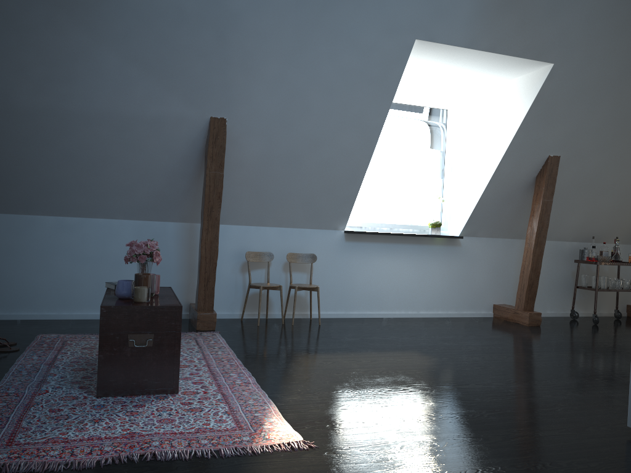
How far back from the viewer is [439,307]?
6.35m

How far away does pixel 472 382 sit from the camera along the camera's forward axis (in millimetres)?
3561

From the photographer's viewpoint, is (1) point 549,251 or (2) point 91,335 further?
(1) point 549,251

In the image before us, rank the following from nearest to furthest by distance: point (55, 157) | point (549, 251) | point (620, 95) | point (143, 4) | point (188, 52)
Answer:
point (143, 4) → point (188, 52) → point (55, 157) → point (620, 95) → point (549, 251)

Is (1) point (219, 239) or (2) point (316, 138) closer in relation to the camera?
(2) point (316, 138)

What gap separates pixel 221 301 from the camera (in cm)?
553

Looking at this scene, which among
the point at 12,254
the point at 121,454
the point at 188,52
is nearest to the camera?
the point at 121,454

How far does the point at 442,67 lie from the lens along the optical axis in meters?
5.32

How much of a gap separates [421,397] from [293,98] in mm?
2749

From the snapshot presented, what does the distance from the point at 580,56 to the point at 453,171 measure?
1.92 m

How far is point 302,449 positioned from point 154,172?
3.30 meters

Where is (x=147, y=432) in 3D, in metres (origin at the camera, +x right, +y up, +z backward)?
(-0.75, -0.88, -2.44)

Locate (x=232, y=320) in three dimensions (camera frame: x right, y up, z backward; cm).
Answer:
(-83, -84, -545)

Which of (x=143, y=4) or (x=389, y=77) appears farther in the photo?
(x=389, y=77)

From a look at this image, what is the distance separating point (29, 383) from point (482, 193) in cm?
470

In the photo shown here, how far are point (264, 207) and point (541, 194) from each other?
2.99 m

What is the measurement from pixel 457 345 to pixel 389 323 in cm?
107

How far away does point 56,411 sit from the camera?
105 inches

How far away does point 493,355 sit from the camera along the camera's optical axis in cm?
442

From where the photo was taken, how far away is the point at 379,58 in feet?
15.2

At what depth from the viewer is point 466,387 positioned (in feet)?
11.3

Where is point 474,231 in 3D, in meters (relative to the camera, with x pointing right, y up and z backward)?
(1.86, 0.06, -6.40)

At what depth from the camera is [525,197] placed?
6.19m
